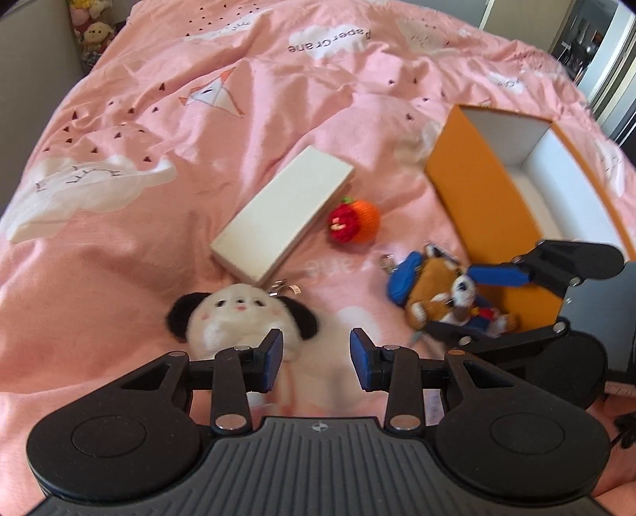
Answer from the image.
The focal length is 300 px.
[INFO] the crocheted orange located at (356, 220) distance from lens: 0.27 meters.
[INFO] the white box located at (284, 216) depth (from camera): 0.27 meters.
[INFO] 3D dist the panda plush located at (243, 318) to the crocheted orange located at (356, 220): 0.14 meters.
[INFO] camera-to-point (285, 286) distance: 0.26 meters.
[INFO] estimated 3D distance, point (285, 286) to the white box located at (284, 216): 0.06 meters.
